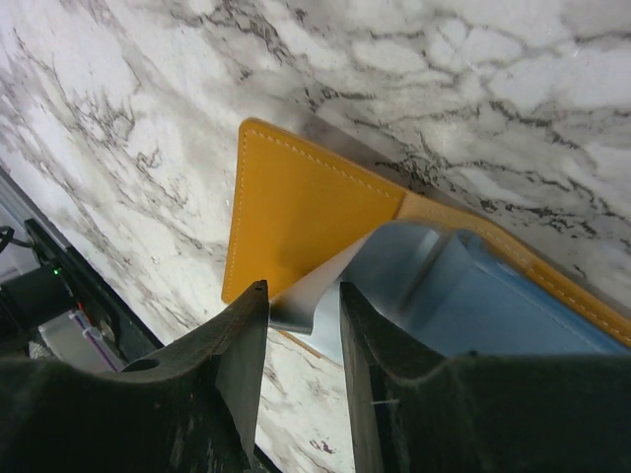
How far should I advance the hand so its fingertips are level with the orange-tan card holder located at (295,207) (millimeters)? Roughly is fine.
Answer: about 15 mm
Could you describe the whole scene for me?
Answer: A stitched, flat item in orange-tan with a bluish part lies on a white surface with dark grey marble veining. The two black fingers of a gripper reach in from the bottom, with a pale, bent piece between them. Past the edge of the surface on the left, there is a darker area with some black objects.
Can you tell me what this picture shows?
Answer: A black two-fingered gripper is positioned around a pale, curved piece beside a stitched orange-tan and blue item on a white and grey marbled surface.
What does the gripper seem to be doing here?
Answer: It seems to be gripping or handling a pale, bent, card-like piece at the orange-tan item on the marbled surface.
